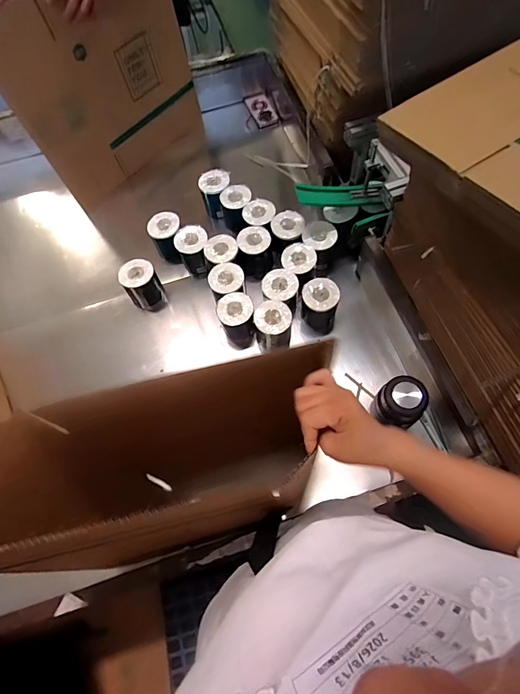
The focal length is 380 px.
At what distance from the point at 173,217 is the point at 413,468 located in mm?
919

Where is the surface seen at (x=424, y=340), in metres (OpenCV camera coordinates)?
(0.365, -0.013, 0.846)

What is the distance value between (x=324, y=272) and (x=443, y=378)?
0.471 m

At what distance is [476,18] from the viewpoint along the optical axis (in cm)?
77.0

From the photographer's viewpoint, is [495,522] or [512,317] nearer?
[495,522]

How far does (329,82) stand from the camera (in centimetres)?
90.3

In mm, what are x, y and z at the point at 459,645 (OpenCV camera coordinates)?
(124, 185, 237)

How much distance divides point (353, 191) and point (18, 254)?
3.524 feet

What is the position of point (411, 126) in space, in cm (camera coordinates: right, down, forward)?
(41.9, -61.0, 105.6)

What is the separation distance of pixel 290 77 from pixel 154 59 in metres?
0.401

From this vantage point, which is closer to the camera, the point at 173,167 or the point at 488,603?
the point at 488,603

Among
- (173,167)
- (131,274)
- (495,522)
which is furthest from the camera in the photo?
(173,167)

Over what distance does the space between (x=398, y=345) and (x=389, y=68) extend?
60.5 centimetres

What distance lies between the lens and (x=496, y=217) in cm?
56.7

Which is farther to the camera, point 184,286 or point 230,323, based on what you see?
point 184,286

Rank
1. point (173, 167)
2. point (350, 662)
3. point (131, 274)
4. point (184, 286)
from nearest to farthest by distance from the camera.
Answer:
point (350, 662) → point (131, 274) → point (184, 286) → point (173, 167)

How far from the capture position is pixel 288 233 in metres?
1.028

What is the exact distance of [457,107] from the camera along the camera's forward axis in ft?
3.012

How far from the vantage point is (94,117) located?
43.68 inches

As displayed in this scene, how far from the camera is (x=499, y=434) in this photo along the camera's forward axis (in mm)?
736

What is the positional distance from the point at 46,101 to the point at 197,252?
1.807 ft

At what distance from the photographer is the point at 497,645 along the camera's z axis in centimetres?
21.7

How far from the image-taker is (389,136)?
658 millimetres
